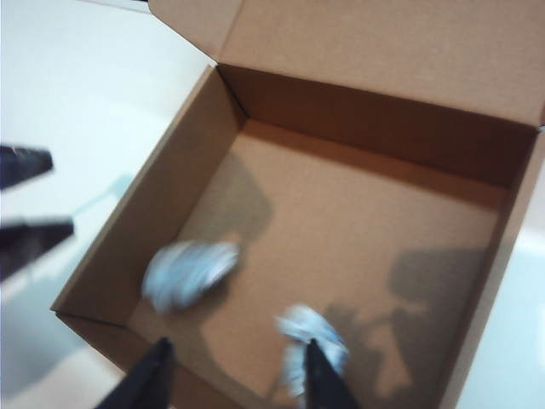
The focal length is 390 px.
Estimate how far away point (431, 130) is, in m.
0.221
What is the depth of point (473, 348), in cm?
15.6
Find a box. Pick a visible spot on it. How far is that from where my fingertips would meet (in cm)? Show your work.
Where the fingertips would meet: at (241, 354), depth ≈ 9.6 cm
Box: at (358, 142), depth ≈ 26.9 cm
Ahead = object depth - fingertip depth = 26.9 - 9.6 = 17.3 cm
Right of the fingertips ≈ 6.5 cm
Down from the fingertips ≈ -7.9 cm
Straight-line distance = sqrt(ahead^2 + right^2 + down^2) = sqrt(17.3^2 + 6.5^2 + (-7.9)^2) = 20.1 cm
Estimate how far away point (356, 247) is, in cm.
24.7
